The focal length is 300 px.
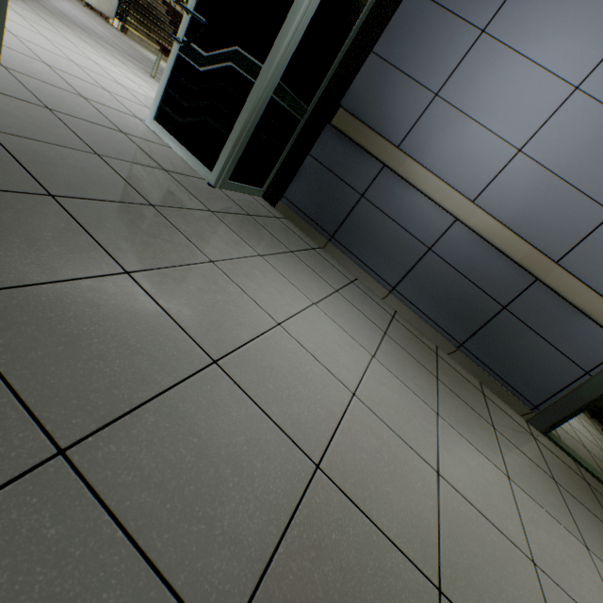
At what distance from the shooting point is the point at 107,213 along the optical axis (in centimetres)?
140

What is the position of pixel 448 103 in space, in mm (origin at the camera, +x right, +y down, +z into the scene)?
(1218, -1648, 2506)

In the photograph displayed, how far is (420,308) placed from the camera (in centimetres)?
292

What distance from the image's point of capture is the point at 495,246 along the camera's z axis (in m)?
2.53

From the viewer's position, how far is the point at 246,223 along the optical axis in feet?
7.84

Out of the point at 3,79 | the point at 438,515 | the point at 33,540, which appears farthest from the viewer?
the point at 3,79

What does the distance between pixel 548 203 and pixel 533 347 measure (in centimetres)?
119

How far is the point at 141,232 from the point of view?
4.75 ft

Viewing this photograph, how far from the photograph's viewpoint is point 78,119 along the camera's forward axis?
79.9 inches

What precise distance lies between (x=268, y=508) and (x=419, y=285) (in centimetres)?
251

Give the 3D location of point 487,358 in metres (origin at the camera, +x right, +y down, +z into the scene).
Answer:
(1.72, 0.53, 2.78)

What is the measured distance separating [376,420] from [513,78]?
2754 mm

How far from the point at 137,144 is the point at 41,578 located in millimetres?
2591

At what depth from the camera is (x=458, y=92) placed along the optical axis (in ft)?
8.09

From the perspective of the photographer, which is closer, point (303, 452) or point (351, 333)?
point (303, 452)

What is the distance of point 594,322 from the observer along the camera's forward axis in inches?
93.4

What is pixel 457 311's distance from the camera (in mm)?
2801

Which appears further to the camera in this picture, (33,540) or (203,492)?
(203,492)

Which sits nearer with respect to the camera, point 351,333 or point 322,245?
point 351,333

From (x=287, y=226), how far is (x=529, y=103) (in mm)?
2160

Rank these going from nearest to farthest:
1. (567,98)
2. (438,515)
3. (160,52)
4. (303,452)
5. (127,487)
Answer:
(127,487)
(303,452)
(438,515)
(567,98)
(160,52)

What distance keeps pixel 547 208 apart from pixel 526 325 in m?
0.97

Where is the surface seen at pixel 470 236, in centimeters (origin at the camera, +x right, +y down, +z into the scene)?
(148, -57, 263)
